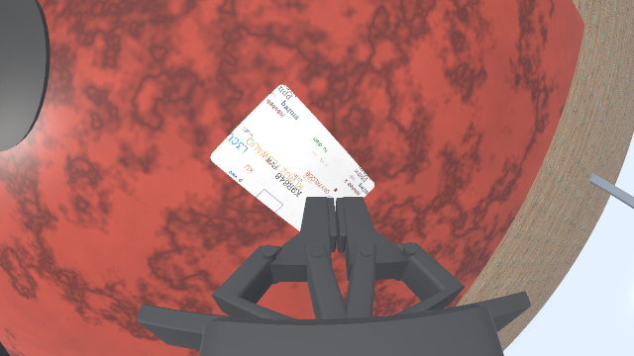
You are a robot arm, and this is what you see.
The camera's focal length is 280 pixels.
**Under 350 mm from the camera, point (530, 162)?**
Yes

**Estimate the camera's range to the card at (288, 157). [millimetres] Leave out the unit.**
148

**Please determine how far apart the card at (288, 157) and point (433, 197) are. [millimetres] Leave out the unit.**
114

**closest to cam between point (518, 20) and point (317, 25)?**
point (317, 25)

